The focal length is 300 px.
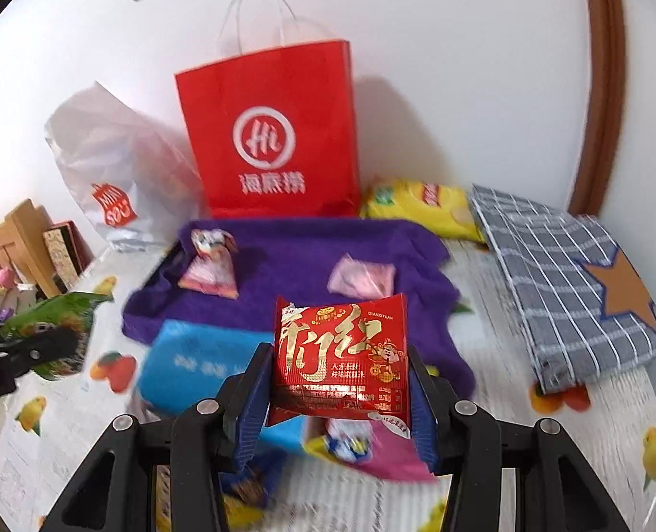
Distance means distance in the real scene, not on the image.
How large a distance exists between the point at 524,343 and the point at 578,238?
24.7cm

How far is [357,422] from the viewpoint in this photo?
0.165m

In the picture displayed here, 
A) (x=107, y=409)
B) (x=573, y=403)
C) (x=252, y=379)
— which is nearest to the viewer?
(x=252, y=379)

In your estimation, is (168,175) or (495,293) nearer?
(495,293)

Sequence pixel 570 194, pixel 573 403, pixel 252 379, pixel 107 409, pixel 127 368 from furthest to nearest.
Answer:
pixel 570 194 → pixel 127 368 → pixel 107 409 → pixel 573 403 → pixel 252 379

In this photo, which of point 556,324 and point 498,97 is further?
point 498,97

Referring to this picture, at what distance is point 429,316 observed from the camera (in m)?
0.269

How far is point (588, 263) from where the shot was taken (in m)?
0.309

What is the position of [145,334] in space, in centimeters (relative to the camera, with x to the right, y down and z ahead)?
(-20.4, 7.5, 27.9)

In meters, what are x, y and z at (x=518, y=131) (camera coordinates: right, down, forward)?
(0.321, -0.233, 0.391)

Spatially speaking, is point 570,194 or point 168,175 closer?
point 168,175

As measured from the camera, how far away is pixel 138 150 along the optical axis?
351mm

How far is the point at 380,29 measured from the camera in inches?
12.99

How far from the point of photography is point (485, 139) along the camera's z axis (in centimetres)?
41.2

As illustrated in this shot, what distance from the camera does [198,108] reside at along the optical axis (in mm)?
325

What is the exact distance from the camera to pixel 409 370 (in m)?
0.095

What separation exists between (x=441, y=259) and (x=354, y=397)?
290mm

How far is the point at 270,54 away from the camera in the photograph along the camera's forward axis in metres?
0.271

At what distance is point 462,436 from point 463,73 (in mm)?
483

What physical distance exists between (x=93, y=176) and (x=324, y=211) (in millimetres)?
370

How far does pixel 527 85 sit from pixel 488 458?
532 mm

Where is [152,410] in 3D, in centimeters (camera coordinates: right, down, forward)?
(-14.5, 11.7, 19.1)

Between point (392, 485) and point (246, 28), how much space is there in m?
0.591
